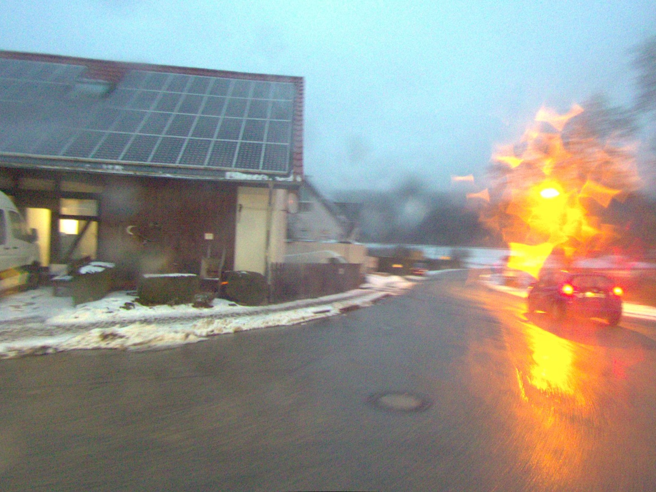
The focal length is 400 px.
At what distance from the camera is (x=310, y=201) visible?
46.8 meters

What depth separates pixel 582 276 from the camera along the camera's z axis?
10962mm

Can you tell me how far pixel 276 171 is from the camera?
1209 centimetres

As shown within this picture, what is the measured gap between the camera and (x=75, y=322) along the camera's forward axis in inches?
322

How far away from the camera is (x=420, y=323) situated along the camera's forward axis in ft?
32.5

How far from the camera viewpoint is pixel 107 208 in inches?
482

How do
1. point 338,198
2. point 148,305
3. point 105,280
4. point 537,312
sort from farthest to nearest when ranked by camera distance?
point 338,198 > point 537,312 > point 105,280 > point 148,305

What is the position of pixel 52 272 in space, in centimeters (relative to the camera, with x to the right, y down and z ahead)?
(-725, 66, 1073)

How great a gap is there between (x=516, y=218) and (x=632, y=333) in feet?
66.4

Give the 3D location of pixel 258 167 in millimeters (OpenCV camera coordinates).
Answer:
(-2087, -2267, 12170)

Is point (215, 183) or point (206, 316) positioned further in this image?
point (215, 183)

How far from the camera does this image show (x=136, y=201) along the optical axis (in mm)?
12277

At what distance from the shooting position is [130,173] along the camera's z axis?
11.7m

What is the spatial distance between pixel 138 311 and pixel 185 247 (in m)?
3.47

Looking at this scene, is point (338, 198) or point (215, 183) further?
point (338, 198)

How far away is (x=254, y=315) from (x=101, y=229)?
238 inches

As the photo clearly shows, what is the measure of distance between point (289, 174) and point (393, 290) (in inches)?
409

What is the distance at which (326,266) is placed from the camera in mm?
15706

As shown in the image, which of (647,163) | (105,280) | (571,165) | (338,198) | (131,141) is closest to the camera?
(105,280)

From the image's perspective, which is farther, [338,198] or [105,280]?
[338,198]

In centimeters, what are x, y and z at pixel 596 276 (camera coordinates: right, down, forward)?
(726, 80, 1080)

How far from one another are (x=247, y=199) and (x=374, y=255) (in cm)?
2290

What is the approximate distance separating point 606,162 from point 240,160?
2258cm
